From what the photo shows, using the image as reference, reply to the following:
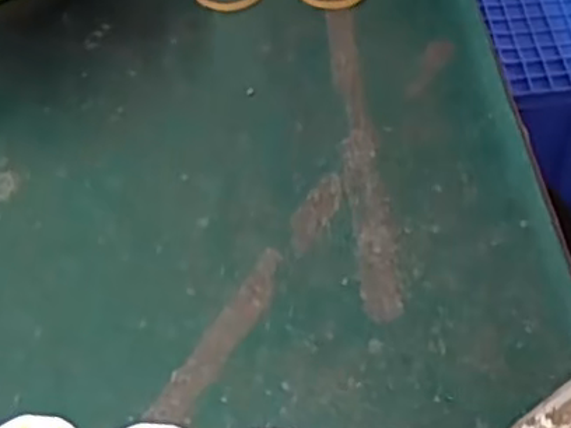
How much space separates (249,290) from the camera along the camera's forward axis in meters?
0.226

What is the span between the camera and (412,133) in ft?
0.826

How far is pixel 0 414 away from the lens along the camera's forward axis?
0.696 feet

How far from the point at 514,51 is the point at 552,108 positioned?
9.1 centimetres

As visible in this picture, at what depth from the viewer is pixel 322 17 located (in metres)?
0.282

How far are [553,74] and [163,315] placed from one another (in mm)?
756

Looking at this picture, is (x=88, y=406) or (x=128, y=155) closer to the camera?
(x=88, y=406)

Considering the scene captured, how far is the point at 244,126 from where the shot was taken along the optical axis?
259mm

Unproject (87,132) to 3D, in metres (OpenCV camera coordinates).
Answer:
(-0.066, -0.028, 0.263)

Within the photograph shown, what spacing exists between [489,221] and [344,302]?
0.049 meters

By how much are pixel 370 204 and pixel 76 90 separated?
113 mm

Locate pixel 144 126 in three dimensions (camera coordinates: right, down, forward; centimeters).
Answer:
(-4.7, -2.9, 26.2)

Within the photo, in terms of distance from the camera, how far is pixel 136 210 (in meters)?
0.244

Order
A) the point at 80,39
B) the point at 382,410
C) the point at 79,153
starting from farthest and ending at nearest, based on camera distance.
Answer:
the point at 80,39
the point at 79,153
the point at 382,410

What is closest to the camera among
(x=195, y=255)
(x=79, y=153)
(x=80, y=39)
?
(x=195, y=255)

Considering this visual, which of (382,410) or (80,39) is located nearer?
(382,410)

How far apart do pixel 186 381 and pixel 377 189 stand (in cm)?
8.0

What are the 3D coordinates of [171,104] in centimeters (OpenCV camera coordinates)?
(-3.9, -3.8, 26.8)

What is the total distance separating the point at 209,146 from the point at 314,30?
0.062 m

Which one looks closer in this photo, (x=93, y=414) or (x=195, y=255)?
(x=93, y=414)

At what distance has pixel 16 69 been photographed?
11.13 inches

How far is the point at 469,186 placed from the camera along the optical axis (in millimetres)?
239

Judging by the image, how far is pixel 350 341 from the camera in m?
0.215
